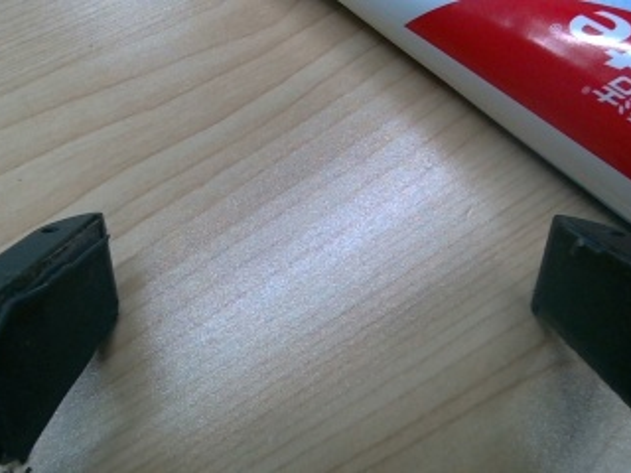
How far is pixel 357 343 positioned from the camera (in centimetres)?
9.4

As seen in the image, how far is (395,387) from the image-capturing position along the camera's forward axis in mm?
91

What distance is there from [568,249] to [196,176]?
0.083 m

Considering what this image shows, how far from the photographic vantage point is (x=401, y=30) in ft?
0.372

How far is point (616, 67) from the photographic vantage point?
0.293 feet

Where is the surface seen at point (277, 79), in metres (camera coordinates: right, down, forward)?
(-0.011, -0.045, 0.121)

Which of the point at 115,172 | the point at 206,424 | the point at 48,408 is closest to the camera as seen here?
the point at 48,408

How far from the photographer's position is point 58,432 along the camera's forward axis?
0.083m

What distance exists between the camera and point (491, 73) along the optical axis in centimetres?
10.3

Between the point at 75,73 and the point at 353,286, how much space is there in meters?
0.098

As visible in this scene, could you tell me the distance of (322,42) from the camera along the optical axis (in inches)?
5.03

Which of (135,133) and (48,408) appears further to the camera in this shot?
(135,133)

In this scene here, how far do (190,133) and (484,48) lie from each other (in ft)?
0.248

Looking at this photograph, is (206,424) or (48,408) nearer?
(48,408)

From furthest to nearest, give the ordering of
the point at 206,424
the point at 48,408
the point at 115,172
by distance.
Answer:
the point at 115,172 → the point at 206,424 → the point at 48,408

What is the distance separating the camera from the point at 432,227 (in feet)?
0.349

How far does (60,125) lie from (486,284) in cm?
11.6

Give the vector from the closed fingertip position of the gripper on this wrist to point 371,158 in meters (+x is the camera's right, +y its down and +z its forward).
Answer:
(0.009, -0.022, 0.001)

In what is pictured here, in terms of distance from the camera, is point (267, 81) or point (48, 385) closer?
point (48, 385)

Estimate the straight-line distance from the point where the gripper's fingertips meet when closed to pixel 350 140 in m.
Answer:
0.028

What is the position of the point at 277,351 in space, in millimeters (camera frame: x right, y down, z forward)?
(-8, 25, 92)

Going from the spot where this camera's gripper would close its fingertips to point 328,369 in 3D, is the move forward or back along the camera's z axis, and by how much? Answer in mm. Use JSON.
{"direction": "back", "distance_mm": 20}

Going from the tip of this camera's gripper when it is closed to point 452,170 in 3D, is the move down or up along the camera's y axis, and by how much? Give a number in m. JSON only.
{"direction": "up", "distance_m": 0.019}

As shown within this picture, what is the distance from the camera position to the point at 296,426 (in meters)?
0.087

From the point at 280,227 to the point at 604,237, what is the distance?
0.211ft

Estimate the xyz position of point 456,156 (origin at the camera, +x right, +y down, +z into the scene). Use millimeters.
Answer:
(37, -21, 115)
